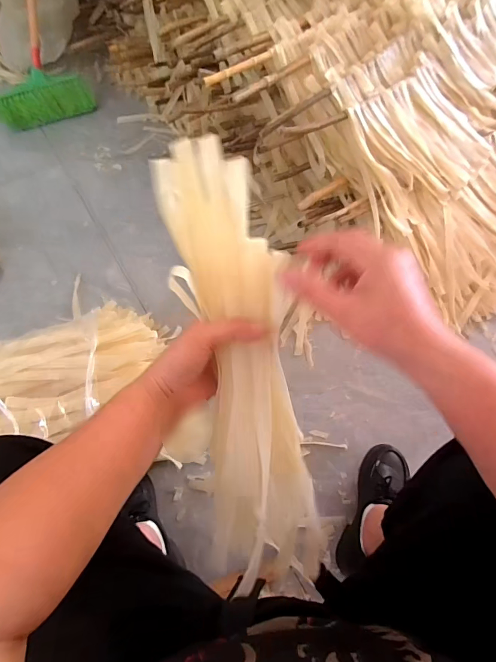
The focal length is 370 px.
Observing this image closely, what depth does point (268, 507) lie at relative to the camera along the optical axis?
32.0cm

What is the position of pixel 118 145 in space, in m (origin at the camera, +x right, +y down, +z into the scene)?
(-0.398, -0.565, 1.164)

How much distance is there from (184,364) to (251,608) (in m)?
0.247

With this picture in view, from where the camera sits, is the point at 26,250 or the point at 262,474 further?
the point at 26,250

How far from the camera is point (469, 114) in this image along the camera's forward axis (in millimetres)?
977

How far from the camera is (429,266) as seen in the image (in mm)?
881

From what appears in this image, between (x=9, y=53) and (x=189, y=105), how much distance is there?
68.4 cm

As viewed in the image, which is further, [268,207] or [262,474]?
[268,207]

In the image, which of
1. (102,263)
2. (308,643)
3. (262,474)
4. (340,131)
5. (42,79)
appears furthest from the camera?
(42,79)

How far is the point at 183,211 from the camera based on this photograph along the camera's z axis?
1.127ft

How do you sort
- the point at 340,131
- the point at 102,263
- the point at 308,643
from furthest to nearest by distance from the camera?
1. the point at 102,263
2. the point at 340,131
3. the point at 308,643

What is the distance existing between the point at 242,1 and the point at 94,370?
90.3cm

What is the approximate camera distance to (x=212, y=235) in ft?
1.126

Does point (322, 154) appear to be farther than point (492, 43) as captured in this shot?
No

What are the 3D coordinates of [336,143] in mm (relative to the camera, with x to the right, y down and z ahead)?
(199, -422, 875)

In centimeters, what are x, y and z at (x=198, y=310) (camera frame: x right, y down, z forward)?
(-4.5, -1.7, 33.9)

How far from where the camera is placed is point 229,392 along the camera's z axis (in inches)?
13.31

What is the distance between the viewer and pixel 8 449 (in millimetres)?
365

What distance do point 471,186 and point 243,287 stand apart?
0.862 m

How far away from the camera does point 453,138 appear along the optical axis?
932mm

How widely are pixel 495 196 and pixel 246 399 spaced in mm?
944

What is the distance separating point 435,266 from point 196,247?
727 mm

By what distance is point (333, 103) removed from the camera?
2.784 feet
